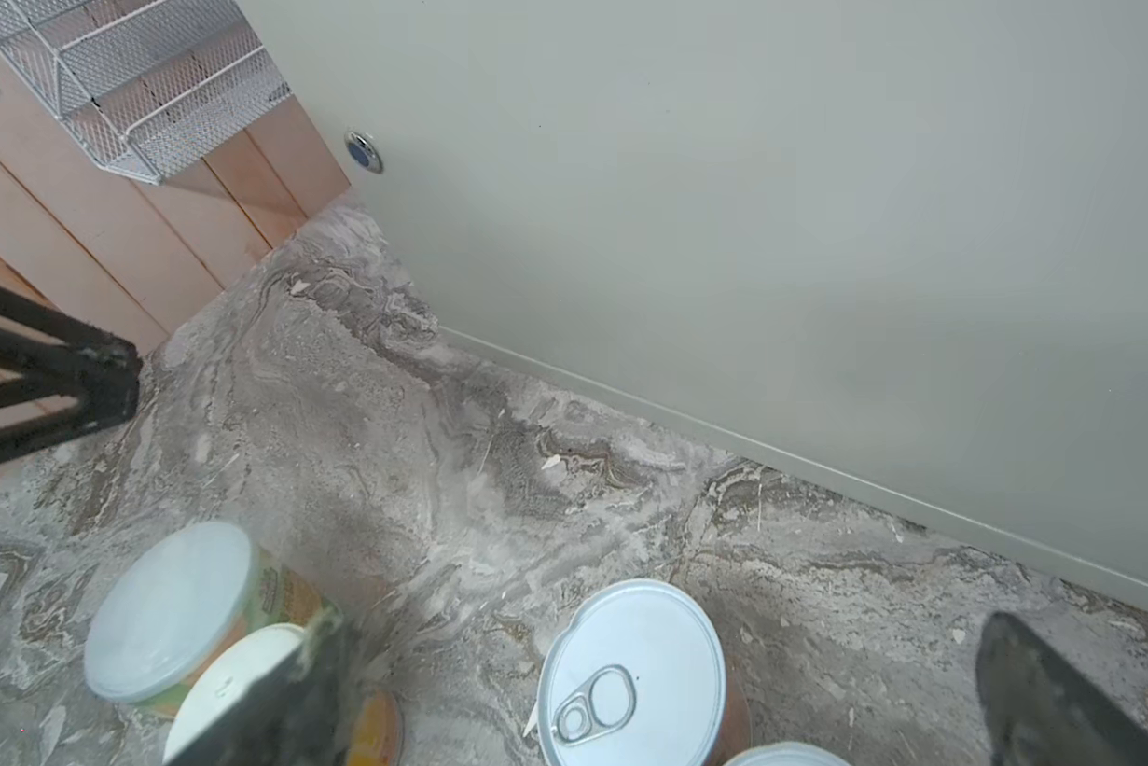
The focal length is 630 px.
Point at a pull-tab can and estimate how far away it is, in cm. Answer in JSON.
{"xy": [642, 717], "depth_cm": 23.1}
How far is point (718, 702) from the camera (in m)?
0.23
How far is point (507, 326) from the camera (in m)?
0.43
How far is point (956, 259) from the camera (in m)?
0.20
